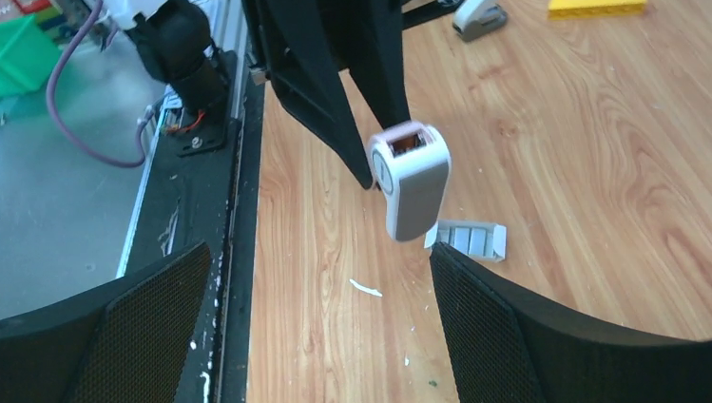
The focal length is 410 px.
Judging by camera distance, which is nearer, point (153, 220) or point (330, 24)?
point (330, 24)

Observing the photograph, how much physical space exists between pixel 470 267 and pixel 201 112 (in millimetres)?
507

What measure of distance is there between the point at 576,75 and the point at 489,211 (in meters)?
0.19

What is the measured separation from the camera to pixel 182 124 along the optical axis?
54.3 cm

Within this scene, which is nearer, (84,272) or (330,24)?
(330,24)

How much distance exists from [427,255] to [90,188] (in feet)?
1.49

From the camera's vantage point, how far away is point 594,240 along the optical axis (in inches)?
13.53

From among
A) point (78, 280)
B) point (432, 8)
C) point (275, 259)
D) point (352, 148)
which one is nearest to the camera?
point (352, 148)

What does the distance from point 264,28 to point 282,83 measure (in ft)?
0.12

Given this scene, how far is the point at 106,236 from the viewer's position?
0.47m

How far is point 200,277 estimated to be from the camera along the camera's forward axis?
138 mm

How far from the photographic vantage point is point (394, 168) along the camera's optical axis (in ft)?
0.55

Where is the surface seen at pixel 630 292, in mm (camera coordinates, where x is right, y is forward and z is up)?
(207, 317, -68)

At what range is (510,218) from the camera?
37.2 cm

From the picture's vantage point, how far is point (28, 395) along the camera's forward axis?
0.199 feet

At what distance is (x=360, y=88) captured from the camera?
9.19 inches

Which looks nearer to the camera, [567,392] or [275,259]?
[567,392]

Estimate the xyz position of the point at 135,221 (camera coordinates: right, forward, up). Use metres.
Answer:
(-0.264, 0.475, -0.024)

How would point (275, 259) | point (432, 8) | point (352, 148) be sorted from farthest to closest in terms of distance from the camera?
point (432, 8)
point (275, 259)
point (352, 148)

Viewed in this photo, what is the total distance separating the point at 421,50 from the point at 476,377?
0.48 m

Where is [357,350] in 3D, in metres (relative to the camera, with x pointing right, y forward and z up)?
(0.001, 0.338, -0.123)

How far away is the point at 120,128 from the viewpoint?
58.8cm

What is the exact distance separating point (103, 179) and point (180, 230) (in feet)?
0.58
